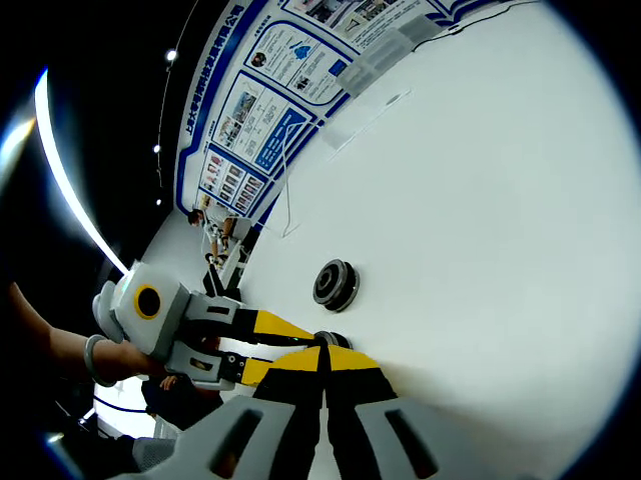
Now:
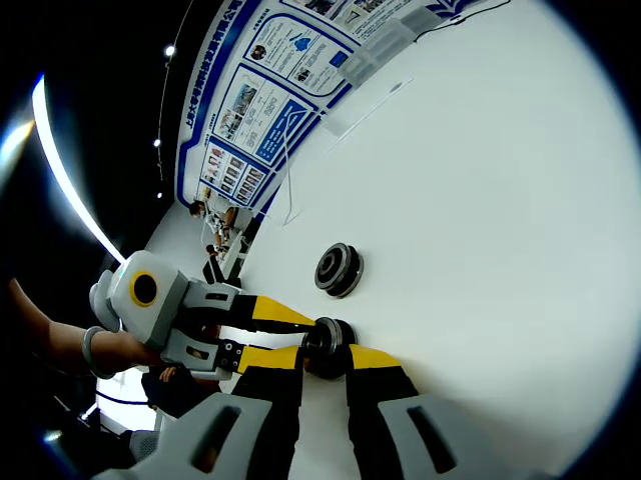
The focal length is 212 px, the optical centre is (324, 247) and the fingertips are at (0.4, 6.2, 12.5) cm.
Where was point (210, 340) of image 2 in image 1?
[213, 352]
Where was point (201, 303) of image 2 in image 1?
[203, 316]
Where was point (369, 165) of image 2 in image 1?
[365, 179]
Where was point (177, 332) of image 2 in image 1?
[181, 344]
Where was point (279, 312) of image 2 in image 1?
[280, 326]
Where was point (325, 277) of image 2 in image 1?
[322, 292]
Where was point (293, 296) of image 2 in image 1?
[292, 310]
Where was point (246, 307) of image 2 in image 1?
[248, 321]
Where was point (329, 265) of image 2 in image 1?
[326, 281]
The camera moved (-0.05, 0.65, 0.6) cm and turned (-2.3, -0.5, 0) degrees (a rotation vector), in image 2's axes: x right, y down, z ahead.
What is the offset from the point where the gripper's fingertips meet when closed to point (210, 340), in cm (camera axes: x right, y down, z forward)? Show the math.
In image 1: (213, 352)
Lens distortion: too large to triangulate
Depth: about 13.6 cm
Right of the camera: about -8.8 cm
Down from the camera: about 7.3 cm
Offset = (right, down, depth) - fingertips = (-8.8, 7.3, 13.6) - (0.4, 6.2, 12.5) = (-9.2, 1.1, 1.1) cm
Between the fingers? no
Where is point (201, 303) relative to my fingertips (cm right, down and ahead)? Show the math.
In image 1: (203, 316)
Lens distortion: too large to triangulate
Depth: about 15.0 cm
Right of the camera: about -10.1 cm
Down from the camera: about 4.7 cm
Offset = (right, down, depth) - fingertips = (-10.1, 4.7, 15.0) - (0.4, 6.2, 12.5) = (-10.5, -1.5, 2.5) cm
Between the fingers? no
